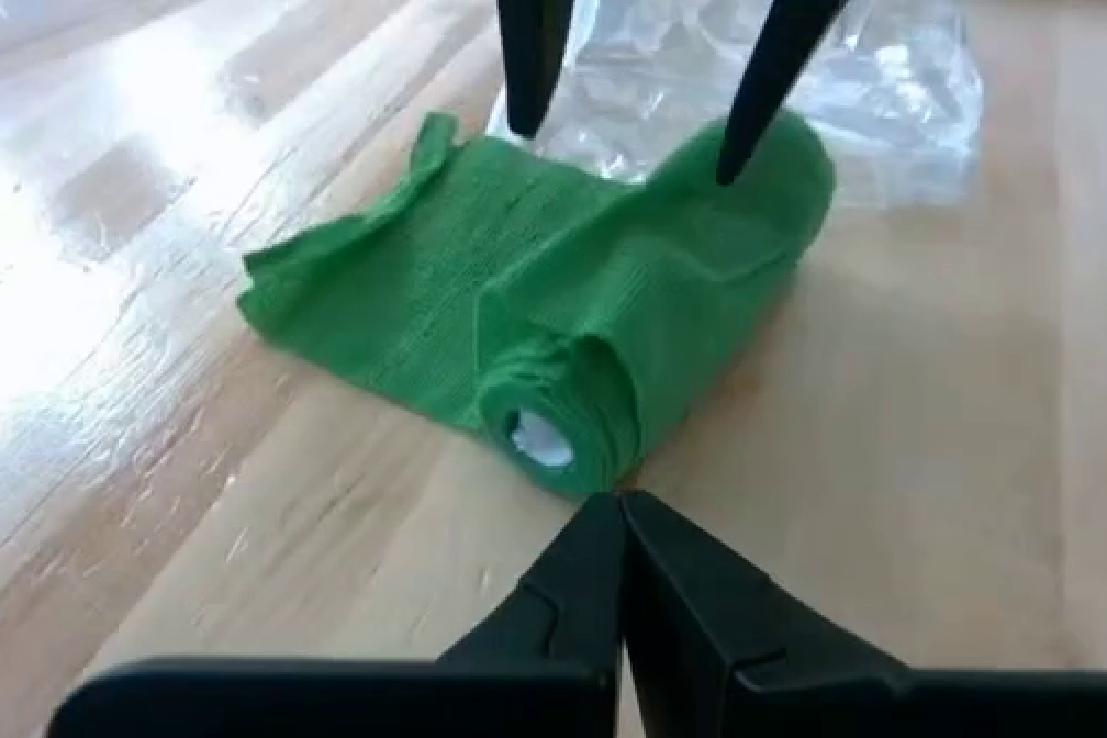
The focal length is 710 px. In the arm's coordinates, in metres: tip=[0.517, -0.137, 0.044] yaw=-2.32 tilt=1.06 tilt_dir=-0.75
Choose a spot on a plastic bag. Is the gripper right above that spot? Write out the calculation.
Plastic bag: at (888, 91)
Spot straight below the gripper: (596, 638)
Gap right in the picture ~ 0.119 m
Gap up in the picture ~ 0.204 m
Picture right, in the arm's axes = (cos(yaw), sin(yaw)) = (cos(-2.32), sin(-2.32)) = (-0.681, -0.732)
Picture up, in the arm's axes = (-sin(yaw), cos(yaw)) = (0.732, -0.681)
Move = gap right * picture right + gap up * picture up = 0.119 * (-0.681, -0.732) + 0.204 * (0.732, -0.681) = (0.068, -0.226) m
Target = tip + move = (0.517, -0.137) + (0.068, -0.226) = (0.585, -0.363) m
Length of the move = sqrt(0.068**2 + (-0.226)**2) = 0.236 m
Lined up (within 0.02 m)? 0.236 >= 0.02, so no
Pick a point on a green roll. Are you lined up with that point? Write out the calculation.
Green roll: at (537, 297)
Spot straight below the gripper: (596, 638)
Gap right in the picture ~ -0.012 m
Gap up in the picture ~ 0.051 m
Picture right, in the arm's axes = (cos(yaw), sin(yaw)) = (cos(-2.32), sin(-2.32)) = (-0.681, -0.732)
Picture up, in the arm's axes = (-sin(yaw), cos(yaw)) = (0.732, -0.681)
Move = gap right * picture right + gap up * picture up = -0.012 * (-0.681, -0.732) + 0.051 * (0.732, -0.681) = (0.046, -0.026) m
Target = tip + move = (0.517, -0.137) + (0.046, -0.026) = (0.563, -0.163) m
Length of the move = sqrt(0.046**2 + (-0.026)**2) = 0.053 m
Lined up (within 0.02 m)? 0.053 >= 0.02, so no
